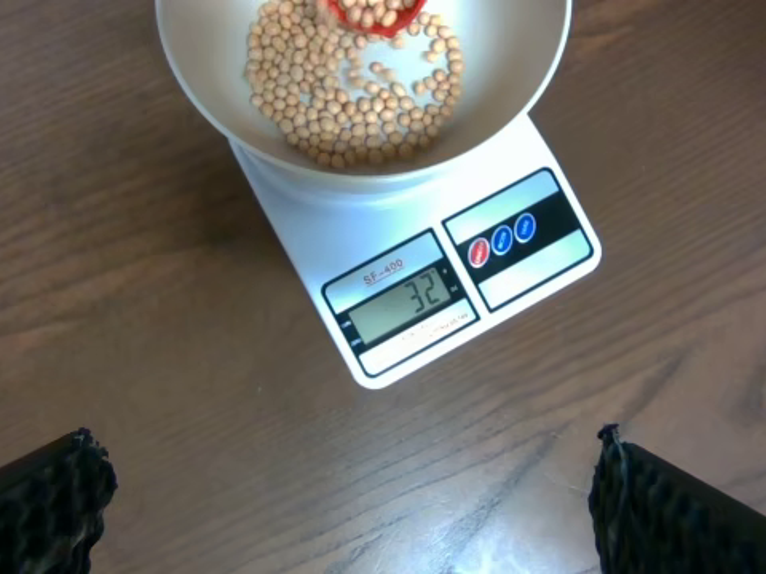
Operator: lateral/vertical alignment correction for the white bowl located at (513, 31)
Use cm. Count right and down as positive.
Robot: +7.4, -7.4
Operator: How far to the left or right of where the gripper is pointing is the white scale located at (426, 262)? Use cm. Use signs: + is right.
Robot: +3.8
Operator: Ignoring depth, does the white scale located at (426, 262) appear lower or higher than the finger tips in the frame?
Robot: higher
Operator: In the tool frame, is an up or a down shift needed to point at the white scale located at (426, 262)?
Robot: down
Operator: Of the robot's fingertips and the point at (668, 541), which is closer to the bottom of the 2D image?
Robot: the point at (668, 541)
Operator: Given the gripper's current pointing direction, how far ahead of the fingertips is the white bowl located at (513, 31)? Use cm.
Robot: 19.7
